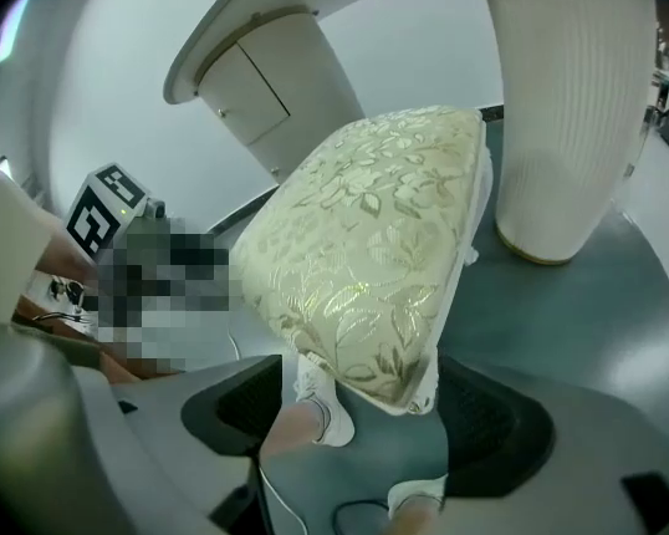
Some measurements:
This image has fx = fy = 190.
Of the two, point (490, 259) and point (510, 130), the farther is point (490, 259).
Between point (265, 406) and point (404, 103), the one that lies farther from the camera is point (404, 103).
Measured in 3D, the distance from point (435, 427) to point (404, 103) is 131.5 cm.
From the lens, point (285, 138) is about 44.6 cm away.
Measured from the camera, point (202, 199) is 131.1 cm away.
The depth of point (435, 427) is 32.4 cm.
